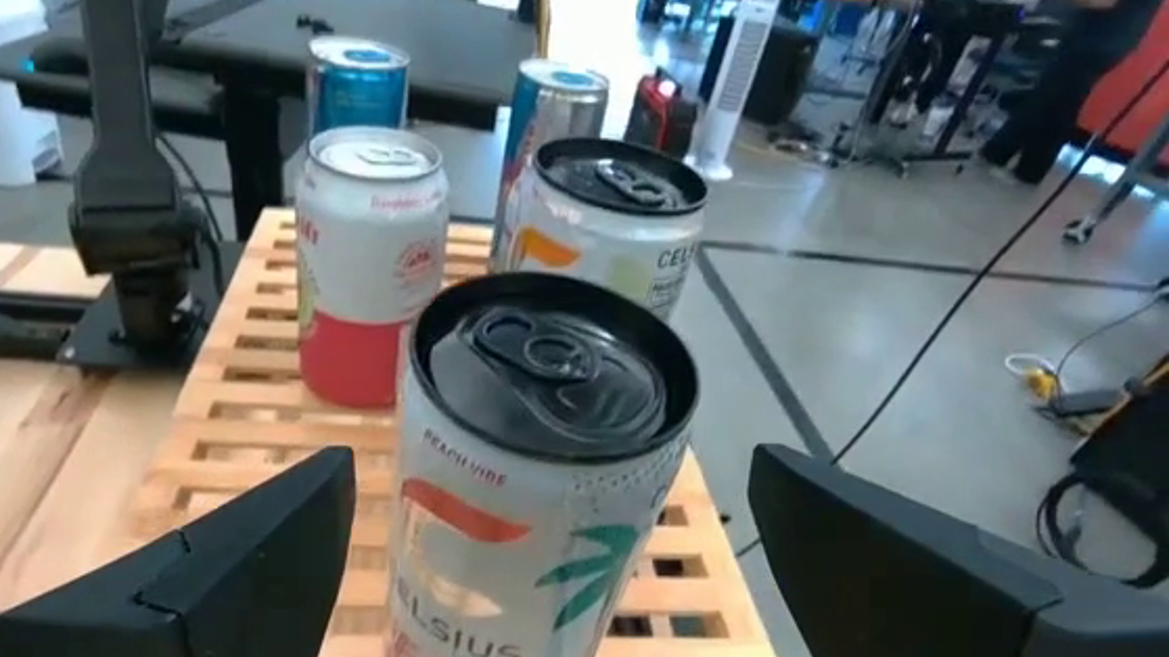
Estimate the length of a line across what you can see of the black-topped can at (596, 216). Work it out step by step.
Actual size ≈ 5.4 cm
Edge pixels: (518, 195), (695, 244)
Size in the image = √((695 − 518)² + (244 − 195)²) = 184 px
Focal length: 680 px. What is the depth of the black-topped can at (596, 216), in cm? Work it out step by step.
Distance from the camera = focal length × actual size / size in the image = 680 × 5.4 / 184 = 20.0 cm
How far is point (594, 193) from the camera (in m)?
0.197
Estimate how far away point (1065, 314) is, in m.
2.818
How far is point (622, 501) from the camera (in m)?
0.115
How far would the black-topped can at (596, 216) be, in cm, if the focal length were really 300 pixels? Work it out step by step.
Distance from the camera = focal length × actual size / size in the image = 300 × 5.4 / 184 = 8.8 cm
